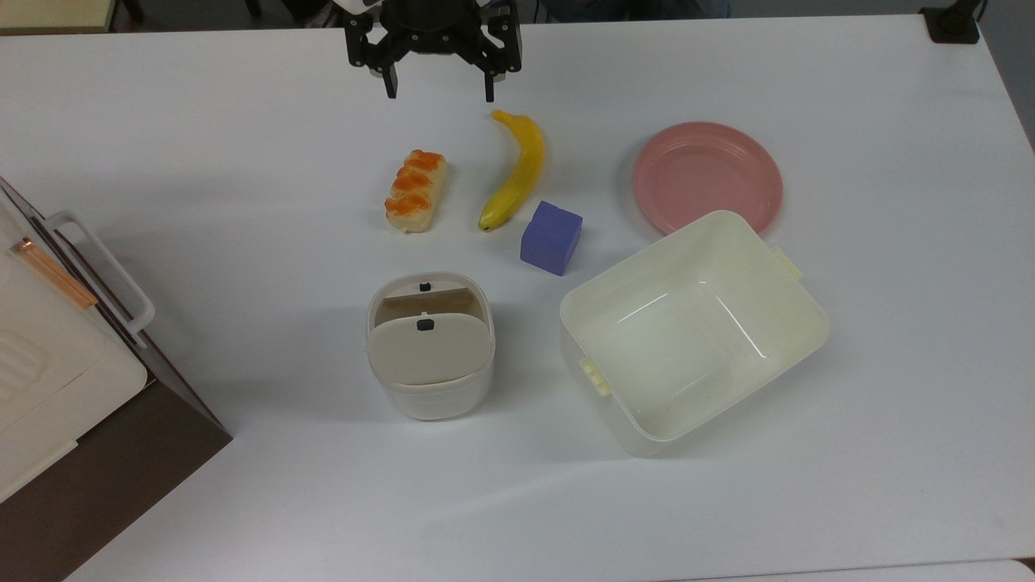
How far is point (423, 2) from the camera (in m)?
0.540
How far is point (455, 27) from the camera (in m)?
0.597
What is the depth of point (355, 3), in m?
0.490
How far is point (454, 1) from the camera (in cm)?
55.1
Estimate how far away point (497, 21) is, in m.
0.594
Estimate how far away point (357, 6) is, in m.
0.493
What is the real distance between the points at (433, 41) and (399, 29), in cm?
3.0
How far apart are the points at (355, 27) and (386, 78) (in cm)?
6.4
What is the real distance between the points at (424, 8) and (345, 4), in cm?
7.7
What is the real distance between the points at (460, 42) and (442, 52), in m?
0.025
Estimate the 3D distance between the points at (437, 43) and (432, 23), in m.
0.054
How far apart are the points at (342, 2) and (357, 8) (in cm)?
1.1
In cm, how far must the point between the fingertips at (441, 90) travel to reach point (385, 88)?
5.2
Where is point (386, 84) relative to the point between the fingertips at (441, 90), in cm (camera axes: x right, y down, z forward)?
-4.8, 0.0, -2.2
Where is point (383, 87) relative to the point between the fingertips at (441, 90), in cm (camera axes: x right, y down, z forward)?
-5.3, 0.0, -1.1
